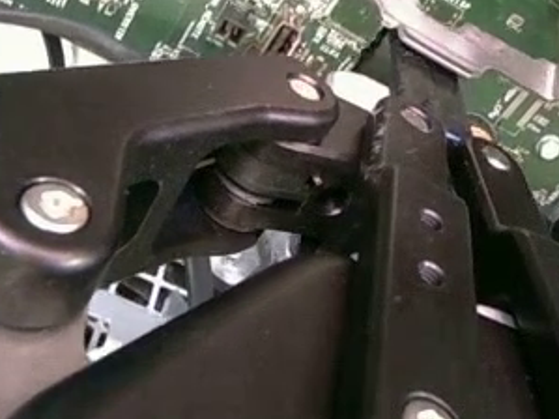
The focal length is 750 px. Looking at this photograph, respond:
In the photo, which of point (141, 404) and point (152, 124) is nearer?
point (141, 404)

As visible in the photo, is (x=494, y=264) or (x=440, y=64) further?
(x=440, y=64)

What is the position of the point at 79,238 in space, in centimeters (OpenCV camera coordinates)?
(-1.8, 0.2, 7.1)

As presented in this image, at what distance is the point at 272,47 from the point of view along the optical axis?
0.20 m

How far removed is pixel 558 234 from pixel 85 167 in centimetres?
7.6

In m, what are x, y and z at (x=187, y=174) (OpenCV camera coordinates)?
(-0.012, -0.005, 0.102)

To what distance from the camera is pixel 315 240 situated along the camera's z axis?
116 mm

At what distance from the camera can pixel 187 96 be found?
0.323 feet

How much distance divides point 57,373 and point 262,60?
0.06 metres

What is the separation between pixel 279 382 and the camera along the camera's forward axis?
0.231ft

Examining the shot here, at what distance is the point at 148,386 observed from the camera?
0.211 ft

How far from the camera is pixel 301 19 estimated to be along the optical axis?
0.20 meters

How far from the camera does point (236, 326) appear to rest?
2.90 inches

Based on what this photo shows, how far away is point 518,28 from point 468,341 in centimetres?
14.3

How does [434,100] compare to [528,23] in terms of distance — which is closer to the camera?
[434,100]

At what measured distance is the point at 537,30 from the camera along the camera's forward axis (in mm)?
195

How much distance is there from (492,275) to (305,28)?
11.6 centimetres

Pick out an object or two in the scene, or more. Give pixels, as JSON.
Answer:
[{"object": "cpu cover", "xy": [466, 23]}]
